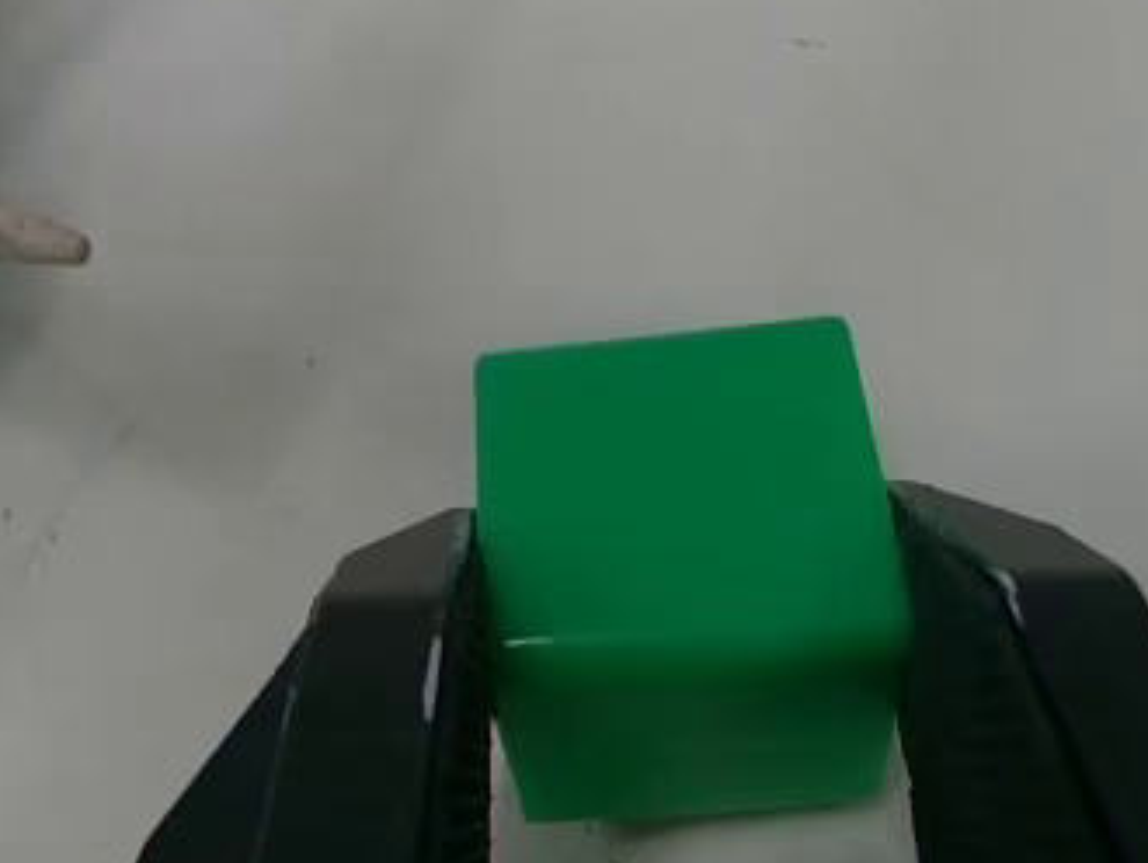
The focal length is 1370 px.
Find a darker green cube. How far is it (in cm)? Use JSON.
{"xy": [690, 561], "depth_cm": 8.9}
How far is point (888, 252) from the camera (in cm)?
13.6
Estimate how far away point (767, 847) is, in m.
0.107
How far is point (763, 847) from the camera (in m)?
0.107
